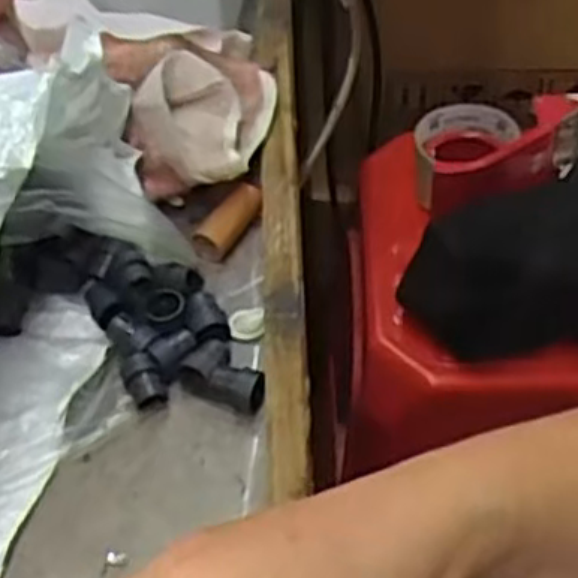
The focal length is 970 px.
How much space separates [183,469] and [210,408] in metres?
0.038

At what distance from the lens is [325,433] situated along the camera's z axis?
1114 millimetres

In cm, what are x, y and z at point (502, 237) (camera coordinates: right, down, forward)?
(13.6, -3.3, 62.4)

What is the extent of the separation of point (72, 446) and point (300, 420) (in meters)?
0.113

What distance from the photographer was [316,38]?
2.896 ft

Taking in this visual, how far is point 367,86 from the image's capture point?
91.8 centimetres

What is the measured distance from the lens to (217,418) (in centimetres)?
48.2

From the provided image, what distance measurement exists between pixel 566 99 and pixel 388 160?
0.156 meters

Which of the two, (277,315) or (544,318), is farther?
(544,318)

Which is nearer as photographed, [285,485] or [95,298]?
[285,485]

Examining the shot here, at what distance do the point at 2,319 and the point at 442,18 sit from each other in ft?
2.206

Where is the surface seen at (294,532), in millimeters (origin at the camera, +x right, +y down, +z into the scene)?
(1, 64, 258)

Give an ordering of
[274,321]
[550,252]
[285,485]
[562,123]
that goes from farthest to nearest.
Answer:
[562,123] → [550,252] → [274,321] → [285,485]

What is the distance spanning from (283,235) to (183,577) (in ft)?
0.938

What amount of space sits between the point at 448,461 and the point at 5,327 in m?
0.287

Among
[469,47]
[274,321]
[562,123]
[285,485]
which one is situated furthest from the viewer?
[469,47]

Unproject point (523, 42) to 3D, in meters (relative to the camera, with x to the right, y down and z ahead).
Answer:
(0.255, -0.269, 1.065)

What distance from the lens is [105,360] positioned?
1.625ft

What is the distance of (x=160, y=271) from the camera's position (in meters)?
0.512

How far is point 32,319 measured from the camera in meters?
0.512

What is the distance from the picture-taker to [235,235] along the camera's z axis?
54.8 cm

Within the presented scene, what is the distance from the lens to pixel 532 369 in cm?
69.8

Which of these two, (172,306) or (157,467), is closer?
(157,467)
